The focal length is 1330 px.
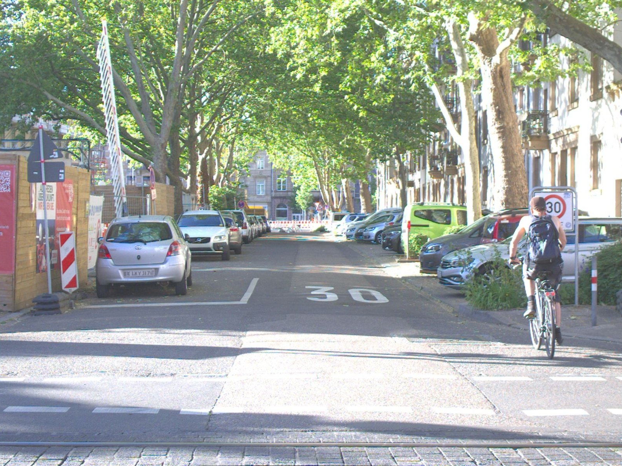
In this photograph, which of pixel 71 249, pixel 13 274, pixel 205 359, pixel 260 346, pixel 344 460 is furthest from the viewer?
pixel 71 249

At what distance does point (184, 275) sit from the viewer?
24536 millimetres

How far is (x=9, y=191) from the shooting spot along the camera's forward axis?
21.2 meters

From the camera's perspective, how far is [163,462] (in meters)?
8.58

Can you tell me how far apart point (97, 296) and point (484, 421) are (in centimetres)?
1542

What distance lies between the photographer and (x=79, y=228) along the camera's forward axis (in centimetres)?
2610

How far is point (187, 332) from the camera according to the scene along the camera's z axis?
1749 centimetres

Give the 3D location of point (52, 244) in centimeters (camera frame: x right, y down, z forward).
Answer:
(-465, 21, 2389)

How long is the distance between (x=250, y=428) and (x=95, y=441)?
126 centimetres

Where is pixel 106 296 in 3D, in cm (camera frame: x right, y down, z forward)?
(-385, 120, 2506)

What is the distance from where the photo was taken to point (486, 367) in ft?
45.9

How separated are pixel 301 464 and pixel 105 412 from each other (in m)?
2.66

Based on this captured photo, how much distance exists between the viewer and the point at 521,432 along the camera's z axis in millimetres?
9982

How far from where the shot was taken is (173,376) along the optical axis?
43.5 ft

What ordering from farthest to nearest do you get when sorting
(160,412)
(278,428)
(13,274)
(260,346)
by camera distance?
(13,274) → (260,346) → (160,412) → (278,428)

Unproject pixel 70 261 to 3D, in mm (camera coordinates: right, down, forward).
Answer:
(-4372, 523, 24132)

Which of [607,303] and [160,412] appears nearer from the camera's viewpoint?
[160,412]

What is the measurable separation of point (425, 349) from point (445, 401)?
429cm

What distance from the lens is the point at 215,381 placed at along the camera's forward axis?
12971 mm

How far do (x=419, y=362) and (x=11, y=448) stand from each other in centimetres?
608

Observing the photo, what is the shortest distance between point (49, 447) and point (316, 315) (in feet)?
35.7

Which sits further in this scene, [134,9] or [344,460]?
[134,9]

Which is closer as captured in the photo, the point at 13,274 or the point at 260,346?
the point at 260,346
